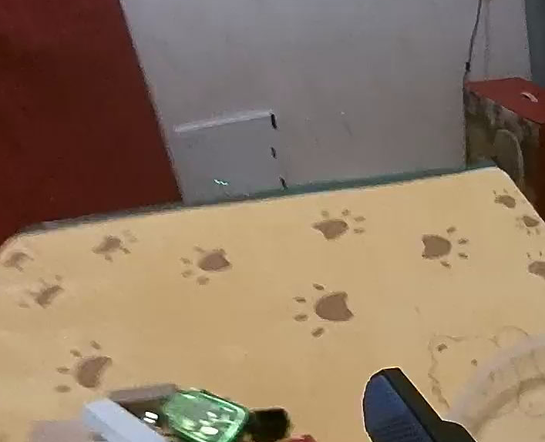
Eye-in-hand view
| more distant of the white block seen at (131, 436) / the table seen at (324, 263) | table |
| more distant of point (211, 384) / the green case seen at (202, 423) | point (211, 384) |
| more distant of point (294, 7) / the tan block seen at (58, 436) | point (294, 7) |
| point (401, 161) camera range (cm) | 189.4 |
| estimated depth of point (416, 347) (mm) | 390 |
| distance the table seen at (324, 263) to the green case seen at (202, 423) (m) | 0.241 |
